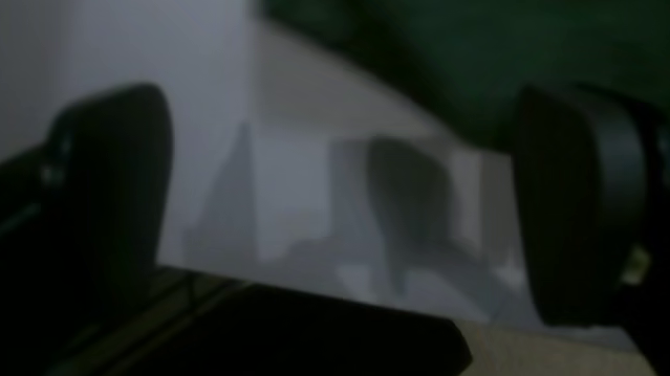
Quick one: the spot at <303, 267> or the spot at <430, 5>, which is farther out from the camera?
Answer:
The spot at <303, 267>.
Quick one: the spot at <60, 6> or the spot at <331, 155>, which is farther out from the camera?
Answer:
The spot at <60, 6>.
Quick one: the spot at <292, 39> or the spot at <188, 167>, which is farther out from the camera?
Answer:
The spot at <188, 167>.
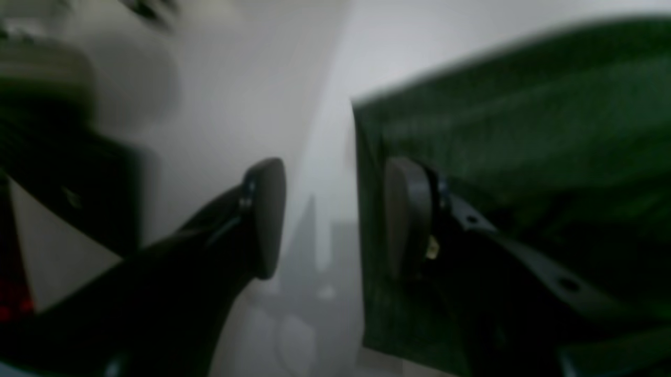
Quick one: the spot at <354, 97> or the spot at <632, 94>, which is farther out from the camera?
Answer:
The spot at <354, 97>.
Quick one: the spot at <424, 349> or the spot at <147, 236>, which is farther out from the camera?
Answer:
The spot at <147, 236>.
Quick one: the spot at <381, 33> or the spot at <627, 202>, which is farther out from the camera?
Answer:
The spot at <381, 33>.
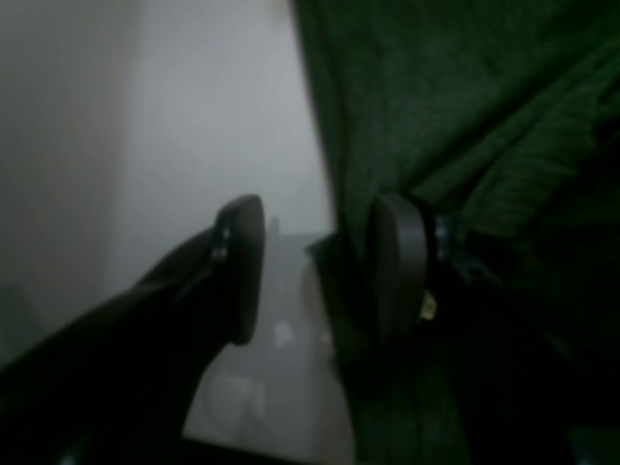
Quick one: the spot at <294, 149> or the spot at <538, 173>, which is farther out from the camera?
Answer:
The spot at <294, 149>.
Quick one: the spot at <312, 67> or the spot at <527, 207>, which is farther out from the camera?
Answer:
The spot at <312, 67>.
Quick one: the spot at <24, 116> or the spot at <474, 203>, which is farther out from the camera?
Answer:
The spot at <24, 116>.
